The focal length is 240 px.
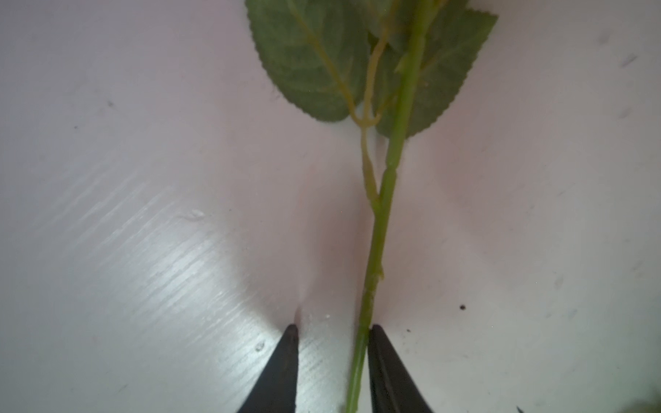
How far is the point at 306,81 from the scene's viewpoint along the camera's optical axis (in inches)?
3.12

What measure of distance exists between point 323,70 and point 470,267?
3.57 inches

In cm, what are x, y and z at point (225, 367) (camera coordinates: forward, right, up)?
(9.8, -4.2, -5.9)

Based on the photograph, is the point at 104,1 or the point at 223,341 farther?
the point at 223,341

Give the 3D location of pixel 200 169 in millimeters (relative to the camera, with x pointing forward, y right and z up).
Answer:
(82, -44, 12)

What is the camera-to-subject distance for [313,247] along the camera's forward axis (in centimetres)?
9.2

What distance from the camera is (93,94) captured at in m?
0.075

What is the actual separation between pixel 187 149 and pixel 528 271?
5.50 inches

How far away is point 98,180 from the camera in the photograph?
80 millimetres

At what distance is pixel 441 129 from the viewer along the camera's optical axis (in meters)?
0.088

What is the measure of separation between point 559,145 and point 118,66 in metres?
0.156

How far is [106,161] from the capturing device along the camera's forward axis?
79mm

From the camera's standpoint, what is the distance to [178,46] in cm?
7.5

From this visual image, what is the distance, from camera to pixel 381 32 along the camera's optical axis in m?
0.074

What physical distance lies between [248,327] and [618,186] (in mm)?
159

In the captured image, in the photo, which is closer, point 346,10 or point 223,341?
point 346,10

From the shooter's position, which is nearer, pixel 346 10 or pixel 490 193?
pixel 346 10

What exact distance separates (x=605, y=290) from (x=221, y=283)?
0.165m

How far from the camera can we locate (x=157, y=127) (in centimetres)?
7.8

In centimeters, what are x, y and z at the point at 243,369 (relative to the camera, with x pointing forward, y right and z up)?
(9.9, -3.5, -6.1)
